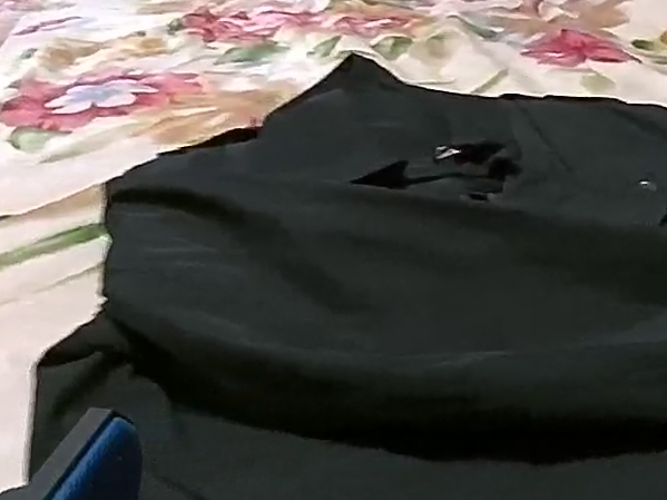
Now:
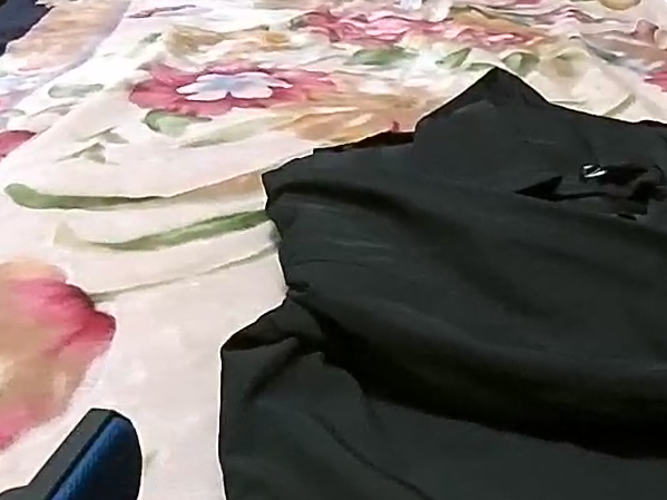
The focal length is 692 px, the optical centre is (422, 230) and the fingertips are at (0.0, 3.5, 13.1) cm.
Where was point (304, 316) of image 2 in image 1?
[110, 329]
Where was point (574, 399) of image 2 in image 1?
[374, 400]
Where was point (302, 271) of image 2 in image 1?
[111, 282]
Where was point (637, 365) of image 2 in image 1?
[445, 359]
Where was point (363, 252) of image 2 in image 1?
[173, 258]
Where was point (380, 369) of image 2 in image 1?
[187, 378]
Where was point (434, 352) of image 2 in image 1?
[232, 359]
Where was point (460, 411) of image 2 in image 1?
[266, 419]
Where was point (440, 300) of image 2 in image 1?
[244, 303]
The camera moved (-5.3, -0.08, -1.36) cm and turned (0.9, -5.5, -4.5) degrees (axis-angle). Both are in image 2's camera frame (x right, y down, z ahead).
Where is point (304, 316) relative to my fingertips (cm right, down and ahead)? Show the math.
Same point in image 1: (110, 329)
Lens distortion: too large to triangulate
Depth ≈ 27.3 cm
Right of the camera = (x - centre x) · depth / focal length = (304 - 422) · 27.3 / 692 = -4.7 cm
Down from the camera = (y - centre y) · depth / focal length = (316 - 230) · 27.3 / 692 = 3.4 cm
Offset = (right, down, depth) - fingertips = (-4.7, 3.4, 27.3) - (0.0, 3.5, 13.1) = (-4.7, -0.1, 14.2) cm
Between the fingers? no
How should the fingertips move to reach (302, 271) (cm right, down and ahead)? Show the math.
Same point in image 1: (111, 282)
Lens distortion: too large to triangulate
Depth ≈ 29.1 cm
Right of the camera = (x - centre x) · depth / focal length = (302 - 422) · 29.1 / 692 = -5.0 cm
Down from the camera = (y - centre y) · depth / focal length = (271 - 230) · 29.1 / 692 = 1.7 cm
Offset = (right, down, depth) - fingertips = (-5.0, 1.7, 29.1) - (0.0, 3.5, 13.1) = (-5.0, -1.8, 16.0) cm
Between the fingers? no
